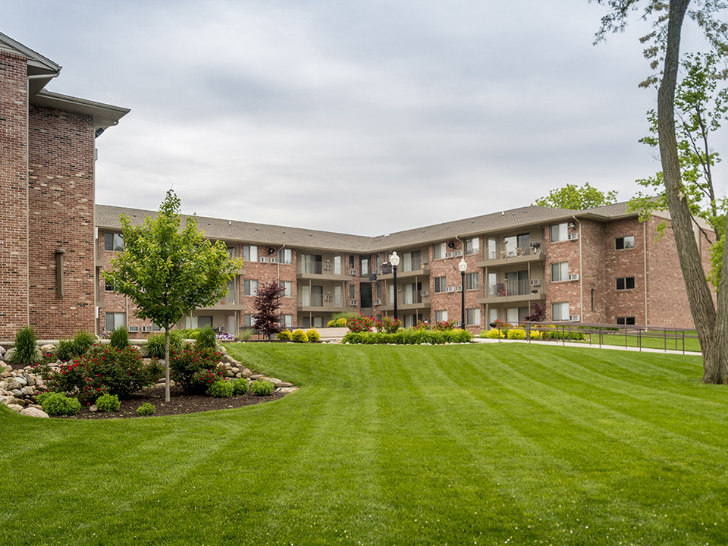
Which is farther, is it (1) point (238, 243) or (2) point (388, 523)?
(1) point (238, 243)

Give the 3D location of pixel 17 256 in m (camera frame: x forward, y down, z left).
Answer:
(15.78, -0.43, 9.14)

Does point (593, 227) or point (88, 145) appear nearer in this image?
point (88, 145)

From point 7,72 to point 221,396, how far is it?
34.5ft

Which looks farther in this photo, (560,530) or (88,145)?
(88,145)

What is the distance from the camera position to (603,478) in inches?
246

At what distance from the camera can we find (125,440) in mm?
8450

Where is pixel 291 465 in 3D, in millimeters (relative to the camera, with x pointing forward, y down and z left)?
(6988, 2238, 840)

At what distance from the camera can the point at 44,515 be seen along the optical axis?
5.41 metres

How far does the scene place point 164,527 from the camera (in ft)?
17.0

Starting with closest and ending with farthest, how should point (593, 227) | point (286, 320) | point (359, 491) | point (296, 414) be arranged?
point (359, 491)
point (296, 414)
point (593, 227)
point (286, 320)

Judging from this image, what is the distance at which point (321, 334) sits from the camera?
31657mm

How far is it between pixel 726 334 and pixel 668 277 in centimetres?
2445

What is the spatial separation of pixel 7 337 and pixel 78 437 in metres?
8.71

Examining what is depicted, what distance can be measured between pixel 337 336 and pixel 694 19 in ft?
66.3

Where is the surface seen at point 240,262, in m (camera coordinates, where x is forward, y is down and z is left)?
(14.54, -0.26, 3.00)

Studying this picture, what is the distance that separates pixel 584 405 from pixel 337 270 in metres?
37.9

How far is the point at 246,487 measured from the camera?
20.2 feet

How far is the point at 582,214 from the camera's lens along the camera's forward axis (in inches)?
1389

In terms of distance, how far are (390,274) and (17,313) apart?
33.5 m

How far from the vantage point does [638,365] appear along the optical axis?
56.6 feet

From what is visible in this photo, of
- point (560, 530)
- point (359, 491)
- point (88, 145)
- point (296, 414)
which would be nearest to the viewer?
point (560, 530)

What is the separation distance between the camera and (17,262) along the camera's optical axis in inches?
621
